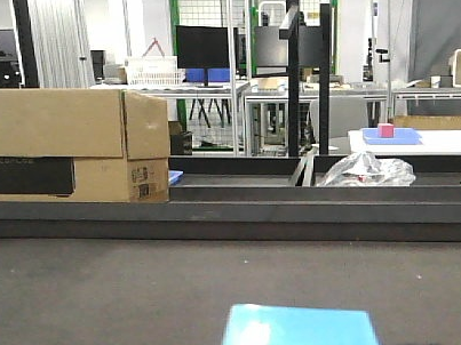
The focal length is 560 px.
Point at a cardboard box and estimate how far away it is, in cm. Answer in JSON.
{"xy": [39, 145], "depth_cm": 108.0}
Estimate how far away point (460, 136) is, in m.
2.38
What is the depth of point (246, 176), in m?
1.91
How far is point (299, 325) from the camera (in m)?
0.10
